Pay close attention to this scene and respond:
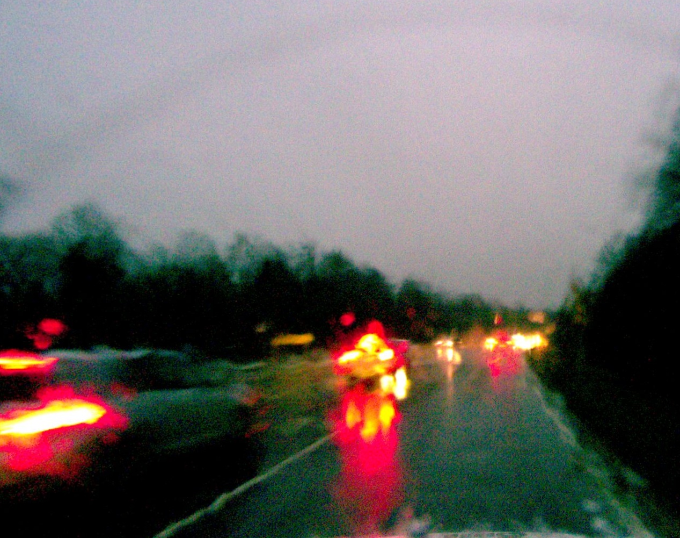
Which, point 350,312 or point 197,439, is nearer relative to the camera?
point 197,439

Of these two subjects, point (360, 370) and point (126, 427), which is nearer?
point (126, 427)

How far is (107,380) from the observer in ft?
18.5

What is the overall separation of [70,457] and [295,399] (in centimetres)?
2978

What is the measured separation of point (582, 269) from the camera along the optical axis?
698 inches

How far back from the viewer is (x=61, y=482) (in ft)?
15.9

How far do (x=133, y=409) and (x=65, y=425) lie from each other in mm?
728

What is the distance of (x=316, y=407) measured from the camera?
33658 millimetres

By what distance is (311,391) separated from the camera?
1335 inches

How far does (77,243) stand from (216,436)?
52.0 meters

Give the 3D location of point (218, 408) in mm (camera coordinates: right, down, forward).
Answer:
(-1506, 1805, 7243)

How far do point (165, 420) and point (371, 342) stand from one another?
1227 centimetres

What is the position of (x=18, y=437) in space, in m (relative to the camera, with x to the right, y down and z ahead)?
(-2.47, 1.35, 4.84)

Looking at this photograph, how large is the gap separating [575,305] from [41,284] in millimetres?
52926

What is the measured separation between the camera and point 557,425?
8100mm

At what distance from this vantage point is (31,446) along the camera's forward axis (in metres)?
4.81

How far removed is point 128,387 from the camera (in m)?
5.72

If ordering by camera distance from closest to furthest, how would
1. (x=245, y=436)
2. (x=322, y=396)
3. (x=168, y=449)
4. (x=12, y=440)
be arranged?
(x=12, y=440), (x=168, y=449), (x=245, y=436), (x=322, y=396)

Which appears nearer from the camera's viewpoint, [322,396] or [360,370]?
[360,370]

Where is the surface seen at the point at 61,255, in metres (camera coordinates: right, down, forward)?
(-22.92, -0.76, 53.34)

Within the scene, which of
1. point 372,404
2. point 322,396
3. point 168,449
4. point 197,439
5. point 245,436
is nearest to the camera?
point 168,449

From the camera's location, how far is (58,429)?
4976mm

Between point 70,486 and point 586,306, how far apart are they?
52.0ft
